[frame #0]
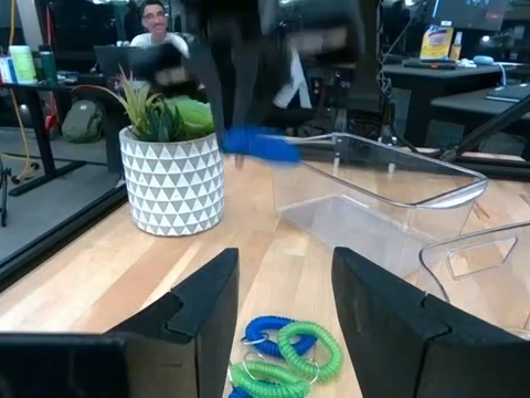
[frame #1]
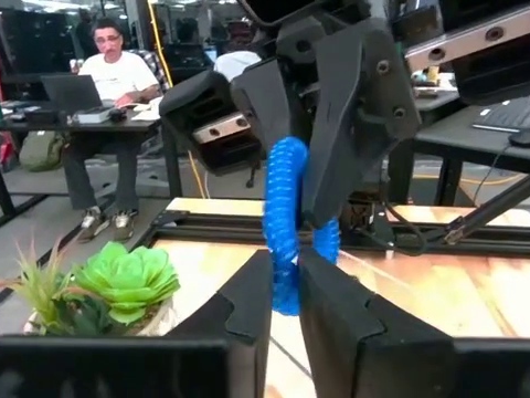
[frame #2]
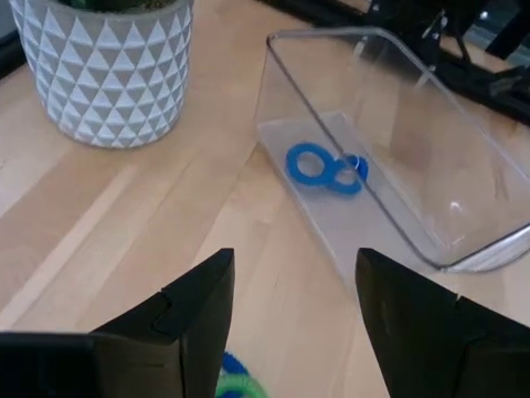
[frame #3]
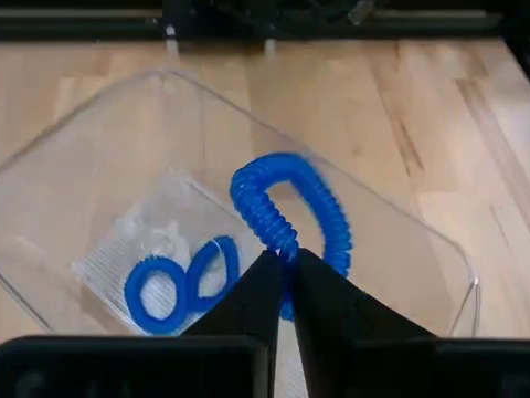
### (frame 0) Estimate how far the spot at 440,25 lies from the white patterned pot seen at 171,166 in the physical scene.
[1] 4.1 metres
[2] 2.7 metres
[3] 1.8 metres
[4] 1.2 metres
4

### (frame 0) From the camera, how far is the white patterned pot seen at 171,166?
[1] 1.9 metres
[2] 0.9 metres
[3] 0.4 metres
3

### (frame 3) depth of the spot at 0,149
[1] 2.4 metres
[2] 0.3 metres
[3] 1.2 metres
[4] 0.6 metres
2

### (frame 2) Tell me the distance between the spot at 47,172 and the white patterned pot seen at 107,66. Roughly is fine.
0.1 metres.

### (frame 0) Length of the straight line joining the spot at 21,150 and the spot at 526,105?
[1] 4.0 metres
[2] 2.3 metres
1

